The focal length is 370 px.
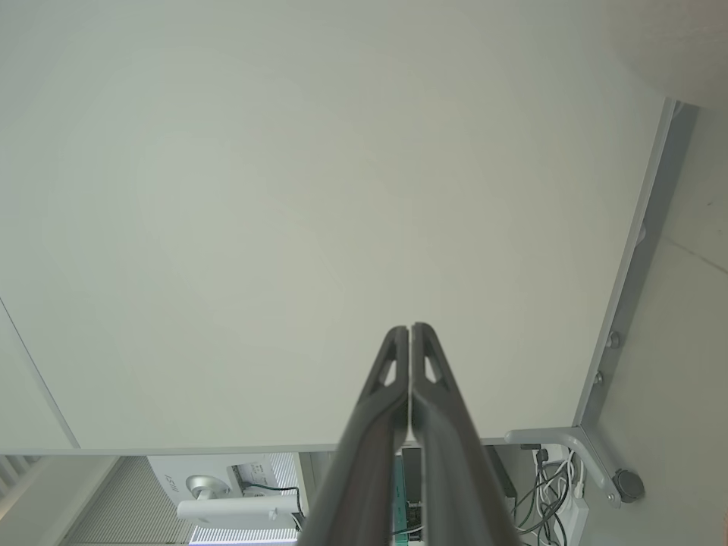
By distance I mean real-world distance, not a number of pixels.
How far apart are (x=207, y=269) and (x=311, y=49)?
400mm

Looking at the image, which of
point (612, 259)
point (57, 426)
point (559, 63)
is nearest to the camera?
point (559, 63)

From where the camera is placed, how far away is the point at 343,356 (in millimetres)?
761

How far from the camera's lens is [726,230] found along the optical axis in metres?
0.506

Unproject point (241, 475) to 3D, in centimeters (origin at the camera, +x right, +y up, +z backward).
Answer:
(-41.1, -68.0, -123.6)

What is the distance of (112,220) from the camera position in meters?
0.672

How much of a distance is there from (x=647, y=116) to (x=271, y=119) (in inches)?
23.78

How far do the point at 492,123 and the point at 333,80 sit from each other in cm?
25.3

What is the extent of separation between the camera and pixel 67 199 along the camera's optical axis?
25.97 inches

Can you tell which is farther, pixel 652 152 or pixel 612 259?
pixel 612 259

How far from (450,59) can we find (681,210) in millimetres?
484

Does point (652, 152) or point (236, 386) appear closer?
point (652, 152)

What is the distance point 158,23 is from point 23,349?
2.168ft

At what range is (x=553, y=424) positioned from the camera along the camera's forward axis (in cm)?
81.9

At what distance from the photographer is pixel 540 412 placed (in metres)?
0.804

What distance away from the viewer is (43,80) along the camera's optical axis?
59.5 cm

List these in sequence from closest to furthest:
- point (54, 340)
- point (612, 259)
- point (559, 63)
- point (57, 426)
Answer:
point (559, 63)
point (612, 259)
point (54, 340)
point (57, 426)

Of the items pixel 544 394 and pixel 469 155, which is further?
pixel 544 394

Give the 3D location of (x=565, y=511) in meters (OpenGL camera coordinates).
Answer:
(0.572, -0.682, -0.936)

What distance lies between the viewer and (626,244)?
25.33 inches

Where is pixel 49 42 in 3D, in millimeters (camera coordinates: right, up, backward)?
(-444, 326, -577)

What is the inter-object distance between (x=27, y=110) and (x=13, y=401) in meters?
0.617

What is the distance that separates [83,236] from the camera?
2.243ft
